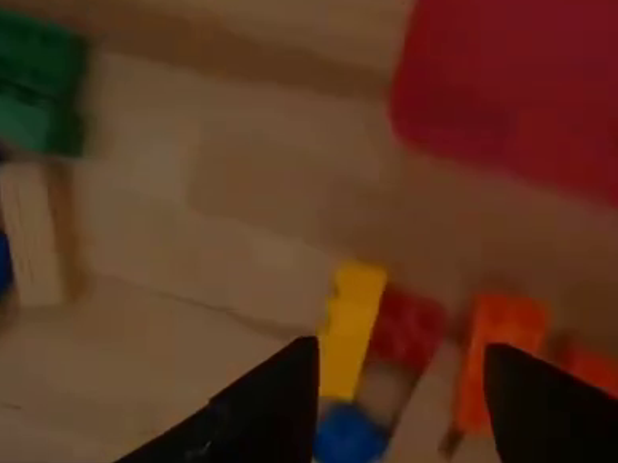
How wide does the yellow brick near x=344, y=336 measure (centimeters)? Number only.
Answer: 2.3
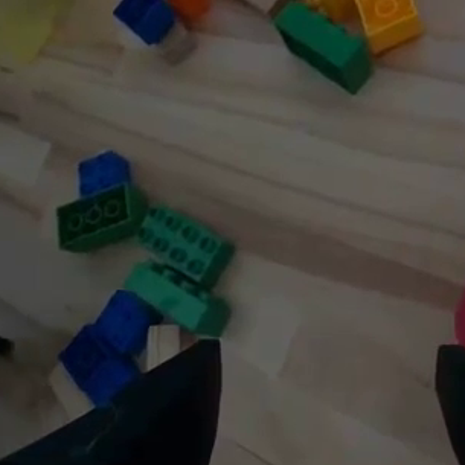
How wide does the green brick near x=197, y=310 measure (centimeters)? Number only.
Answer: 2.5
